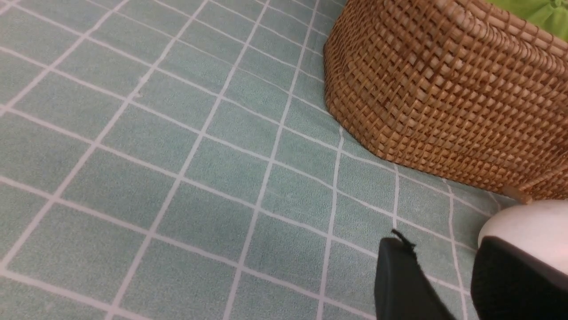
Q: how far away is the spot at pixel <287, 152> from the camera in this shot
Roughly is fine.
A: 28 centimeters.
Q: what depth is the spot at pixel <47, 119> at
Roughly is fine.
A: 22 centimeters.
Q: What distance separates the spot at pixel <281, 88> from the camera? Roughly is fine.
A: 32 centimeters.
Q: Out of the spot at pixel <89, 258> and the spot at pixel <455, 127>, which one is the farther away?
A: The spot at pixel <455, 127>.
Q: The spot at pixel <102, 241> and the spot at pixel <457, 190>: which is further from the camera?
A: The spot at pixel <457, 190>.
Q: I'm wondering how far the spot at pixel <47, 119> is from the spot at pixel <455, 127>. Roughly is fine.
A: 26 centimeters.
